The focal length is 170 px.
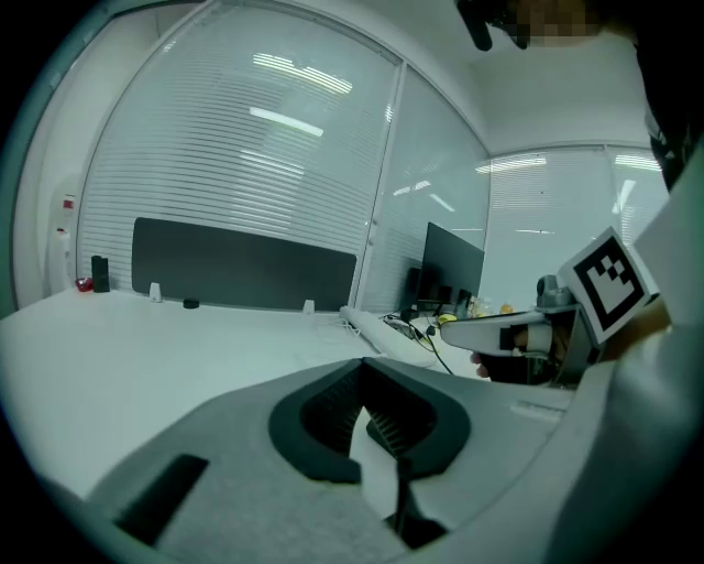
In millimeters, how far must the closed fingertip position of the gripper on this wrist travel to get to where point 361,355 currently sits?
320

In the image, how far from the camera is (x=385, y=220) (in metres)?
0.716

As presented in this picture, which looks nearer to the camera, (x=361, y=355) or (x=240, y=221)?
(x=361, y=355)

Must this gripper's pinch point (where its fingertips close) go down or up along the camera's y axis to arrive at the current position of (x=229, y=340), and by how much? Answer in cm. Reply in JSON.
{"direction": "down", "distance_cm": 9.1}

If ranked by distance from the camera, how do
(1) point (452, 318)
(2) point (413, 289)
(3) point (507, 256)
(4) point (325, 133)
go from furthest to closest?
(3) point (507, 256) → (2) point (413, 289) → (1) point (452, 318) → (4) point (325, 133)

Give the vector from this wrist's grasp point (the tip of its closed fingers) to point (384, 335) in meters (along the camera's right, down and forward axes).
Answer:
(0.078, 0.108, 0.337)

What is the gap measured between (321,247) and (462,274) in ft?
2.482

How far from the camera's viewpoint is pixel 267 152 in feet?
1.438

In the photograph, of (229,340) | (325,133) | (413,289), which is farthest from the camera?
(413,289)

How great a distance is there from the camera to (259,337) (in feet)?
1.197

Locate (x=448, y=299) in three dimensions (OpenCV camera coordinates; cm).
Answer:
(48.6, 10.8, 78.2)

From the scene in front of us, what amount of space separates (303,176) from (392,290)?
63.1cm

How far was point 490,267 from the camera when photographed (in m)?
1.224

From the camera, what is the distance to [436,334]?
23.59 inches

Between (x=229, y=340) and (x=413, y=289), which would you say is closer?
(x=229, y=340)

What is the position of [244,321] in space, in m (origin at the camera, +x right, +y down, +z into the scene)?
(-0.315, 0.124, 0.420)

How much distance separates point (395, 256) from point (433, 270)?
7.56 inches

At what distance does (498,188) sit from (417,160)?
1080mm

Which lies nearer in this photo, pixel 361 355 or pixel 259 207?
pixel 361 355

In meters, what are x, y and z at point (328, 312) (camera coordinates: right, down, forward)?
(-0.099, 0.132, 0.628)

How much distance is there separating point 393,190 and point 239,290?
0.745 metres

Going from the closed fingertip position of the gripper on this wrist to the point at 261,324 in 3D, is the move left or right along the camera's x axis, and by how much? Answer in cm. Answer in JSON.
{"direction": "left", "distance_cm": 27.4}

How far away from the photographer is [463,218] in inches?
40.36

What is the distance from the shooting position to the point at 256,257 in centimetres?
47.1

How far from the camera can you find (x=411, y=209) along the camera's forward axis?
2.552 feet

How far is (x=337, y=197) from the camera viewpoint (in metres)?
0.589

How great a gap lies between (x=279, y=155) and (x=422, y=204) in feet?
2.336
